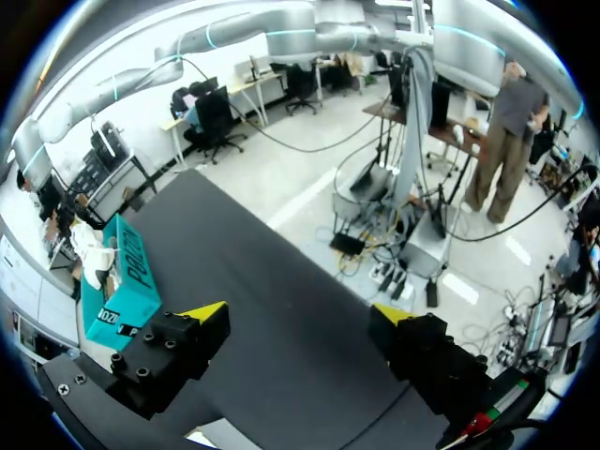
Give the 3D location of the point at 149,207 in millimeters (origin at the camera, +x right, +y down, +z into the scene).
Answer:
(-737, -110, 757)

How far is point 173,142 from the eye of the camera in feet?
7.964

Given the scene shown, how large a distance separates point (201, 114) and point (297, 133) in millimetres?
1292

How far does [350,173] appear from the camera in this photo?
5.908 feet

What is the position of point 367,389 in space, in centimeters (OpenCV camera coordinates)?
(12.9, 30.9, 27.5)

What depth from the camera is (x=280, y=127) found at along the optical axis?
8.735ft

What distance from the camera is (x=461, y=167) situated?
5.315 ft

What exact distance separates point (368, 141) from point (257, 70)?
2.171 m

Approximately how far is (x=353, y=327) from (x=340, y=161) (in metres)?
1.847

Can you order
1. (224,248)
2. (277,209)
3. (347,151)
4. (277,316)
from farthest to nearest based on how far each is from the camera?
(347,151), (277,209), (224,248), (277,316)

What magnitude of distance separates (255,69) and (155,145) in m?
1.982

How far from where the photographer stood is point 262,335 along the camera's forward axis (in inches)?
14.88

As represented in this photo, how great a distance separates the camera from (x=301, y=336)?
367mm

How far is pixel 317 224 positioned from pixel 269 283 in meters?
0.945

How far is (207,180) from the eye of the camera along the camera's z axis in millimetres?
770

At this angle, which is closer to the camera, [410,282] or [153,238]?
[153,238]

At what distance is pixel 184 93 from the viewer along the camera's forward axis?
1.990 metres

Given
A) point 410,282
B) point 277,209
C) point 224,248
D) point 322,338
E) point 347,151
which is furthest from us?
point 347,151

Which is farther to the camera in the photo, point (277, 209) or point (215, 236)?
point (277, 209)

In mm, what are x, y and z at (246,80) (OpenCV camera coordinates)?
(-872, -2405, 2418)

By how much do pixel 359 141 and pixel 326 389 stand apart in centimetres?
241.7

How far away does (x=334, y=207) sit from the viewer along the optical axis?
1.286 metres

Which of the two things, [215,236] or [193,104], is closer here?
[215,236]
